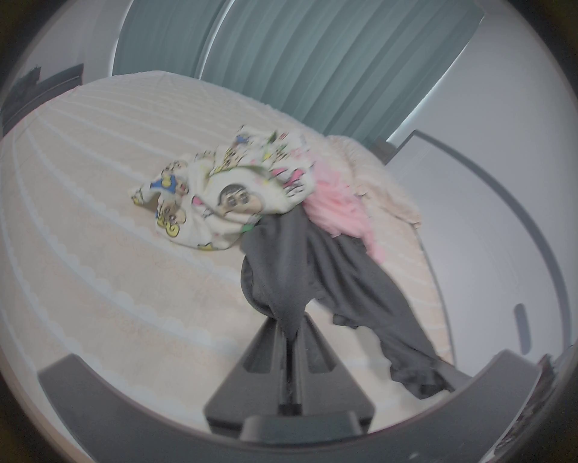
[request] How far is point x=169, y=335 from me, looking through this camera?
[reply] Maybe 4.3 inches.
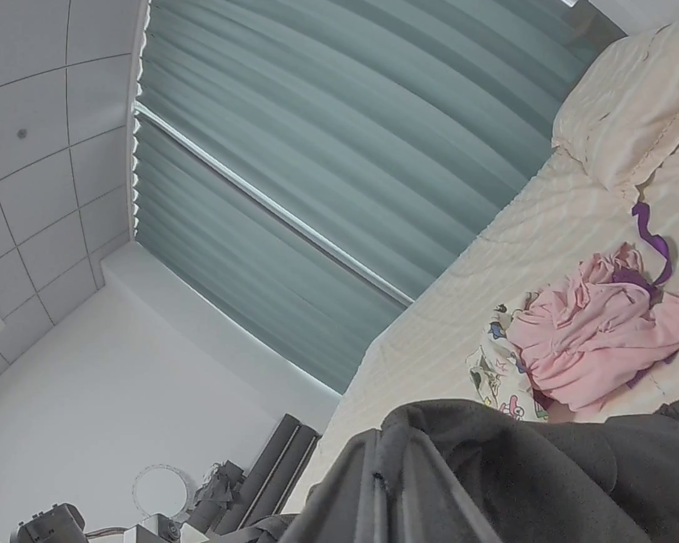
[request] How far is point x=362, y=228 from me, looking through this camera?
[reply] Maybe 76.8 inches.
